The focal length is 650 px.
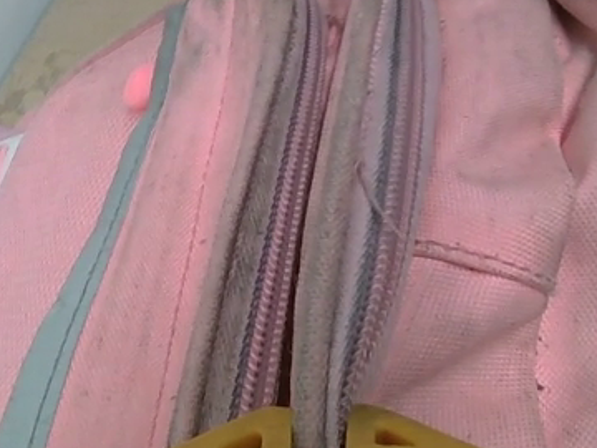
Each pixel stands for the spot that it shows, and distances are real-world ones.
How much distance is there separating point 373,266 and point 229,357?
0.089 ft

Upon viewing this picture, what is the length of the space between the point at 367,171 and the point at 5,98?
0.519m

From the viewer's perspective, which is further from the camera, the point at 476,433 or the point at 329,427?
the point at 476,433

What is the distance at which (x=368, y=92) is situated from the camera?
11.1 centimetres

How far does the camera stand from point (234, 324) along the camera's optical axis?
0.345 ft

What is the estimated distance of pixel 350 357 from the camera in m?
0.092

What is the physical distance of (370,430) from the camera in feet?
0.273

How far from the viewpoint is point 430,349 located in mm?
112

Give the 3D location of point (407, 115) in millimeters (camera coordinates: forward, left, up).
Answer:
(114, -19, 19)

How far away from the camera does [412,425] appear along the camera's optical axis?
84mm

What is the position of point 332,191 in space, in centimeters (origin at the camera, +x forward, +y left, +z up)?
(10.3, -0.5, 0.5)

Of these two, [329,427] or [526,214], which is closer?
[329,427]

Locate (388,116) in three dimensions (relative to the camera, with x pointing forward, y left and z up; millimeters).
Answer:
(111, -16, 18)

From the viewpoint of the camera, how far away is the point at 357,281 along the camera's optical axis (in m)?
0.097

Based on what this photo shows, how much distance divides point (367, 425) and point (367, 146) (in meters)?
0.045

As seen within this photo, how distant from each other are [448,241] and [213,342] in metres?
0.046

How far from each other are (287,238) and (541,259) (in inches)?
1.93

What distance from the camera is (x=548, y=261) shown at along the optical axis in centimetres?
12.1

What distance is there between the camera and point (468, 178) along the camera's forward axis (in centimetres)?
12.4
